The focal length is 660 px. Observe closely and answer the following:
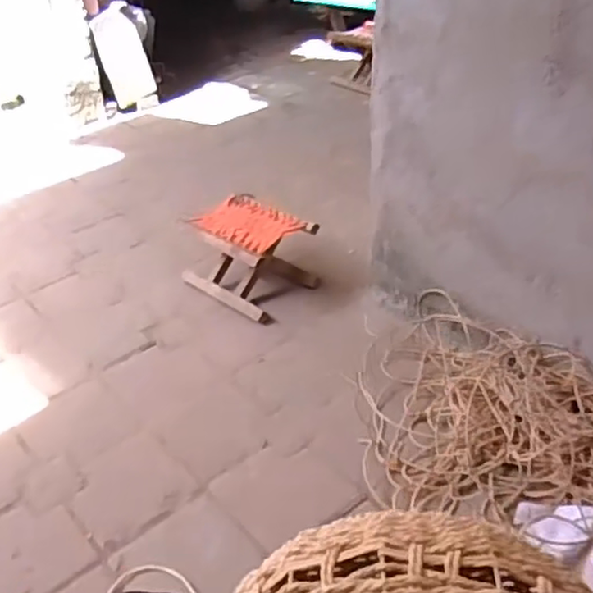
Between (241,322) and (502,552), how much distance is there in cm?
119.0

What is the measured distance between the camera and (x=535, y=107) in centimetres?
111.1

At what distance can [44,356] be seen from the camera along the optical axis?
60.04 inches

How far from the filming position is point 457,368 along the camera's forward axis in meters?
1.432

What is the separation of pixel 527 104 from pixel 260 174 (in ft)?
4.775

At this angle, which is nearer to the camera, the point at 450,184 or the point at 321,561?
the point at 321,561

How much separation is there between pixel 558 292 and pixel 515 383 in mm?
209

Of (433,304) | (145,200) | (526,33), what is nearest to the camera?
(526,33)

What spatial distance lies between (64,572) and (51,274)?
0.952 metres

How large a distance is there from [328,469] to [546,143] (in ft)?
2.247

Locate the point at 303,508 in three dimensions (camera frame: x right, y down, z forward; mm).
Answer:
(11, 355, 1134)

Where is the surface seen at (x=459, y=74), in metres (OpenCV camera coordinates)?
(0.291, -0.399, 1.183)

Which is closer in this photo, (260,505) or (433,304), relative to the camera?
(260,505)

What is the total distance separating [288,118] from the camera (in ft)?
9.107

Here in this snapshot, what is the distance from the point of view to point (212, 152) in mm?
2557

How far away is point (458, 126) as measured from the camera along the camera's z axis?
4.044 feet

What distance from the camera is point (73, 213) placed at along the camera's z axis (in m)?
2.110

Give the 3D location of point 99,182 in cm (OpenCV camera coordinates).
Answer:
(-71.8, -41.6, 234.3)

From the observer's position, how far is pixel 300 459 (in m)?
1.258

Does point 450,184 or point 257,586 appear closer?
point 257,586

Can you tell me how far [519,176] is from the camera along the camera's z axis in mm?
1187

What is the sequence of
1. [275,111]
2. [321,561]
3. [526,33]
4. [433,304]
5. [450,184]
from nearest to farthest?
[321,561] → [526,33] → [450,184] → [433,304] → [275,111]

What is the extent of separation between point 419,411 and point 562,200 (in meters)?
0.477
